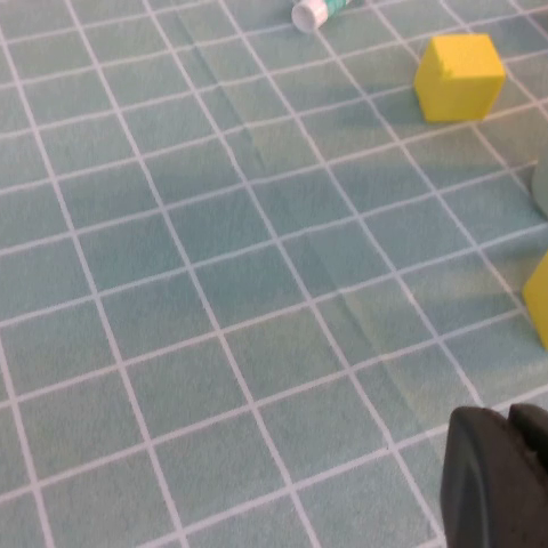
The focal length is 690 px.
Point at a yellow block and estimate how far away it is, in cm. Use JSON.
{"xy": [460, 74], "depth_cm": 38.1}
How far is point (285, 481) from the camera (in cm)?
28.7
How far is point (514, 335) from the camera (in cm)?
33.1
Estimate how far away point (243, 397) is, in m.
0.306
